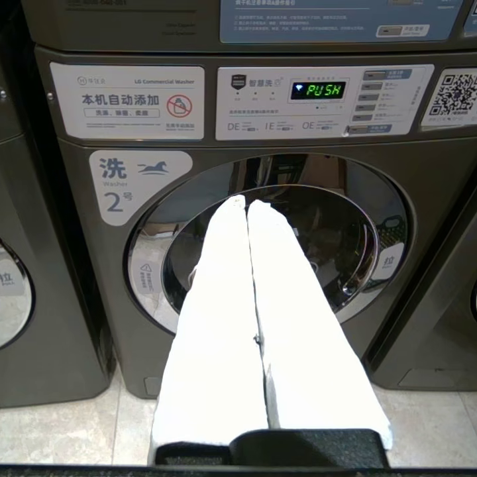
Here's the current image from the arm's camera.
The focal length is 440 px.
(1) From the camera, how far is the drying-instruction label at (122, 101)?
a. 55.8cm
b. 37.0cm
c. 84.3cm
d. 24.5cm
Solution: a. 55.8cm
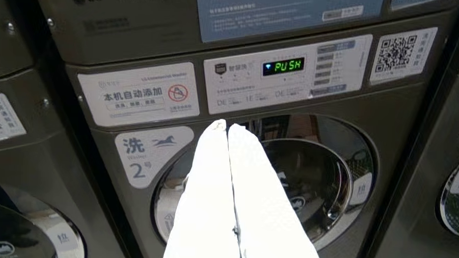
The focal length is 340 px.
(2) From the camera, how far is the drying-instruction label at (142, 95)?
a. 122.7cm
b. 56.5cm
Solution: b. 56.5cm
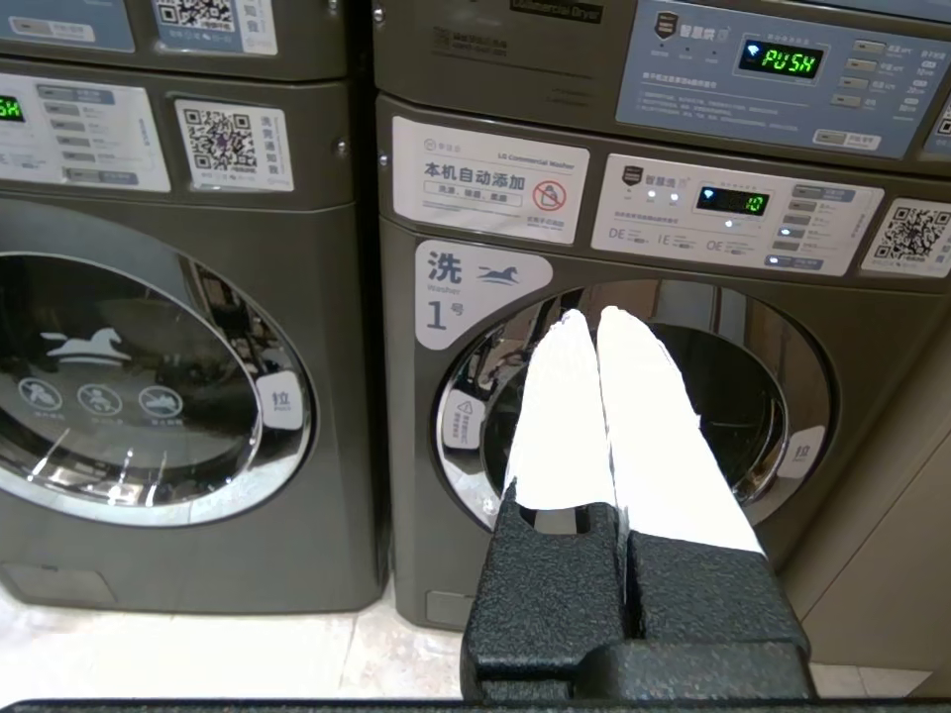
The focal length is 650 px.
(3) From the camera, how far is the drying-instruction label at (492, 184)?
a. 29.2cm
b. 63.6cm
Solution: b. 63.6cm
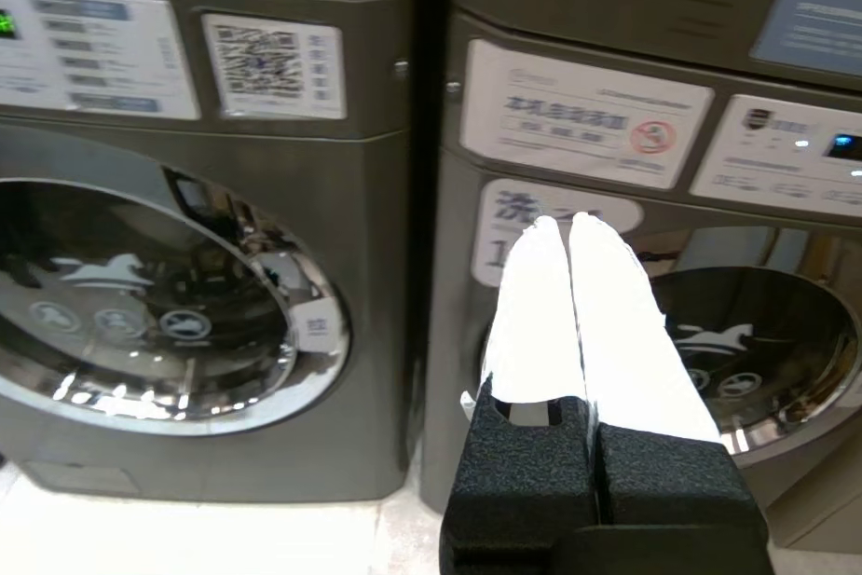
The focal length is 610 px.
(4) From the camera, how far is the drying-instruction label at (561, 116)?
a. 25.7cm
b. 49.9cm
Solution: b. 49.9cm
